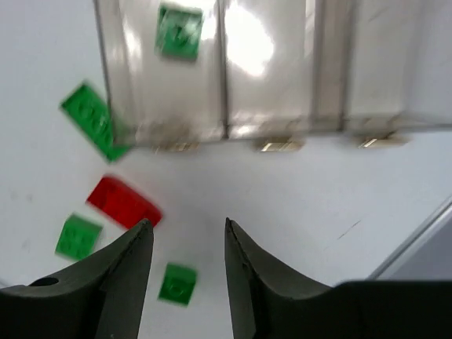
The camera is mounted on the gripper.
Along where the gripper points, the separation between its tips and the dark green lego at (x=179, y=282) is 3.9 cm.
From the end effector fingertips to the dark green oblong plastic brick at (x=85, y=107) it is 16.7 cm.
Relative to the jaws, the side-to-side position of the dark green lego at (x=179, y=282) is 1.5 cm left.
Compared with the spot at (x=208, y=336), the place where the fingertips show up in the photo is higher.
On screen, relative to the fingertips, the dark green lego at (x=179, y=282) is lower.
